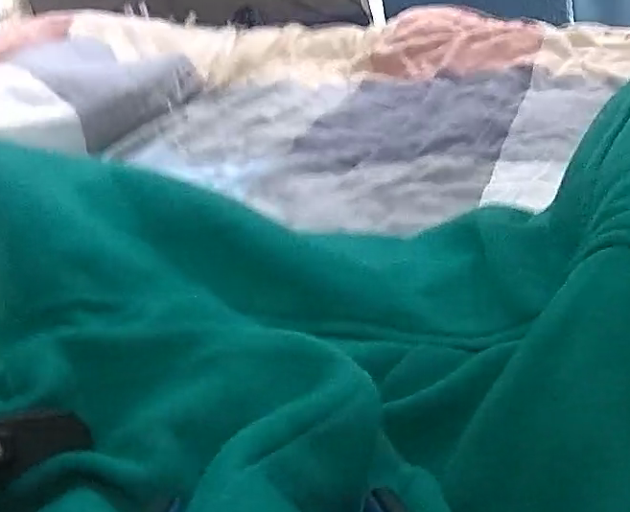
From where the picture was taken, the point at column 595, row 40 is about 566 millimetres away.
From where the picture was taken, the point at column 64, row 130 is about 575 millimetres away.
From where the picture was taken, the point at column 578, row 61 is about 533 millimetres away.
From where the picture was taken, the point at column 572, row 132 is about 434 millimetres away.
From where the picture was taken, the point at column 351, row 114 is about 541 millimetres away.
